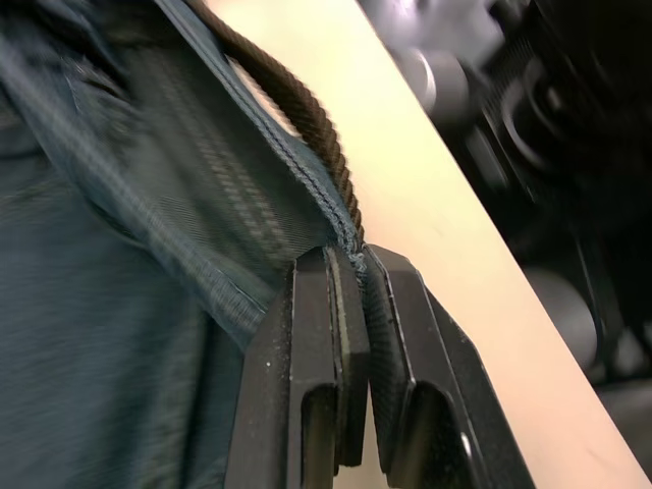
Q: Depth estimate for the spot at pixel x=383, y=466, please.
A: 0.07 m.
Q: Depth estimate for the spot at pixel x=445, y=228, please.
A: 0.19 m.
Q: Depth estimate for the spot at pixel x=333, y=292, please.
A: 0.07 m.
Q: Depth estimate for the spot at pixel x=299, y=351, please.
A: 0.06 m.
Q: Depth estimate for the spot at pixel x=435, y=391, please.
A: 0.06 m.
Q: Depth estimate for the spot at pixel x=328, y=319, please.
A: 0.06 m.
